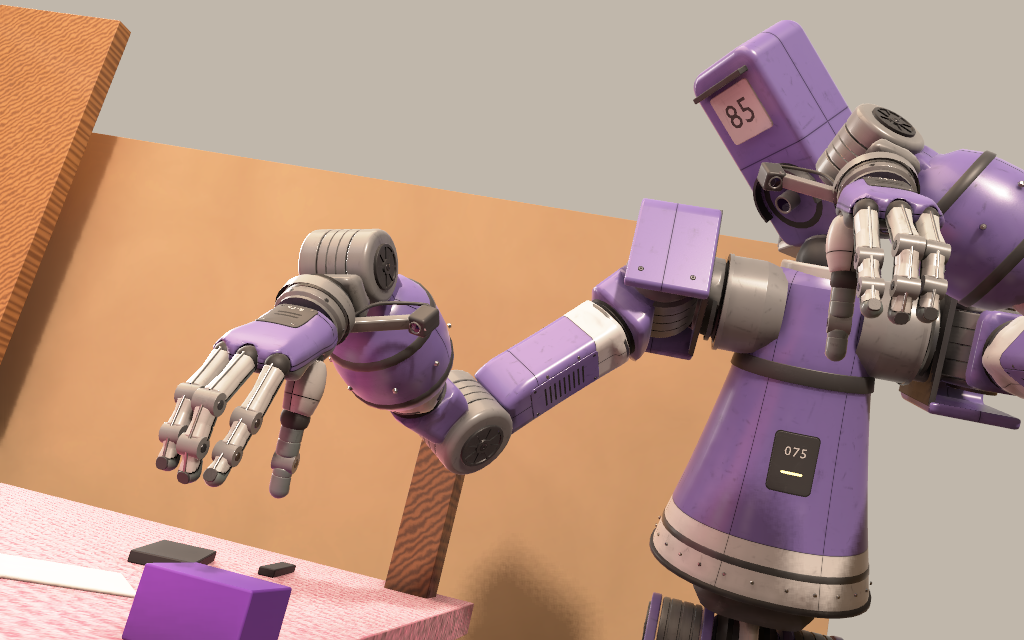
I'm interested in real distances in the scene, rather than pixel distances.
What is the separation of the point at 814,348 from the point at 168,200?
67.52 inches

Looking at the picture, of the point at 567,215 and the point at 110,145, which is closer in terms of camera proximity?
the point at 567,215

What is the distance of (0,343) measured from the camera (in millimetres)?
1862

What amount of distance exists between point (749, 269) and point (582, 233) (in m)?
0.96

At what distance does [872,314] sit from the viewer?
0.53 m

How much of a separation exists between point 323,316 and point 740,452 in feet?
1.94

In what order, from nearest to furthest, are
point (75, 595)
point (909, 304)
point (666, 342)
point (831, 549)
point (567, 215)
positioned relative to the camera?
point (909, 304) → point (75, 595) → point (831, 549) → point (666, 342) → point (567, 215)

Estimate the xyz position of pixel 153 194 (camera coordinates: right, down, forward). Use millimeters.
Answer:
(-925, -324, 2119)

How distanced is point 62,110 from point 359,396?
1.61 metres

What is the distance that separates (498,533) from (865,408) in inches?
38.08

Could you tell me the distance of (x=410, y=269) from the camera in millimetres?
1973

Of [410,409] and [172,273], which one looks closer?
[410,409]

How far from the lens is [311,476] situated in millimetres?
1861

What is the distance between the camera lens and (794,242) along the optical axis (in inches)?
41.59

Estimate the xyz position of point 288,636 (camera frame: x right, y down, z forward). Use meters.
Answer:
(-0.188, 0.266, 0.689)

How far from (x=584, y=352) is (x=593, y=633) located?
37.45 inches

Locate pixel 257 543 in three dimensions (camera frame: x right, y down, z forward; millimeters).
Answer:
(-568, 499, 1834)

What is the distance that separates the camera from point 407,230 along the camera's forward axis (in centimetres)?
200.2

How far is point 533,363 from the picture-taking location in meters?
0.96

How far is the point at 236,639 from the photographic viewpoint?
1.742ft

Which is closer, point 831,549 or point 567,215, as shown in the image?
point 831,549

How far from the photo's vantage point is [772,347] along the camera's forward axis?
39.20 inches

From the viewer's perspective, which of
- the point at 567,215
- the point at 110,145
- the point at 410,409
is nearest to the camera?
the point at 410,409
